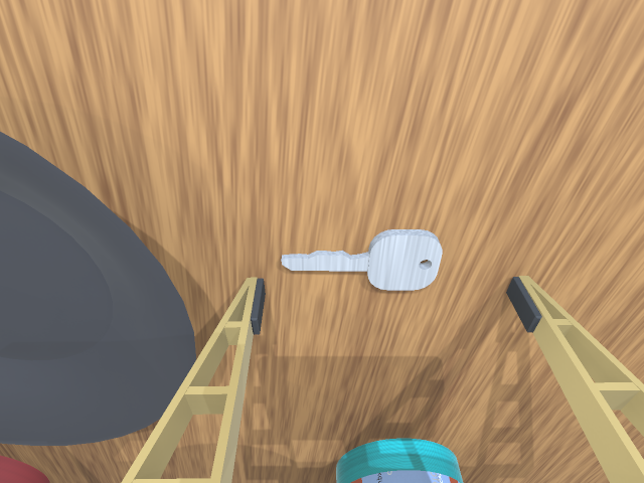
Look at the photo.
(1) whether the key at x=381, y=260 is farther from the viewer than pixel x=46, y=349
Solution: No.
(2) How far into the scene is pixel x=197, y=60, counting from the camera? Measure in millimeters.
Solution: I'd estimate 89mm.
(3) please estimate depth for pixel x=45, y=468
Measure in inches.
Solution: I'd say 8.4in.
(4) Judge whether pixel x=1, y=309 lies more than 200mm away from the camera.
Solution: No.
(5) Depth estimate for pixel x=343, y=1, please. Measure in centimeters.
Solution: Looks like 8.2cm.
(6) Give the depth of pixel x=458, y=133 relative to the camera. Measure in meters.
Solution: 0.099m.
